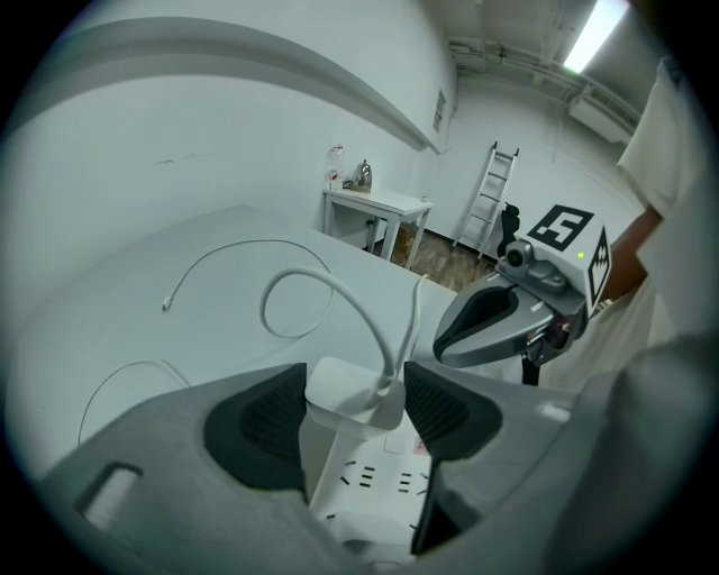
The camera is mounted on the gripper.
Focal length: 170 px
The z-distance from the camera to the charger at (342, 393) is 0.08 meters.
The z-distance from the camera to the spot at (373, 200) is 0.95 meters.
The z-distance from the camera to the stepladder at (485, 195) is 2.22 meters.
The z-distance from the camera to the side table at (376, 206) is 0.93 meters.
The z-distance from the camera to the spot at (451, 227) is 2.83 meters.
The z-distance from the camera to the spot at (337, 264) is 0.34 meters.
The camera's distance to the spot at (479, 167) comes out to 2.12 meters.
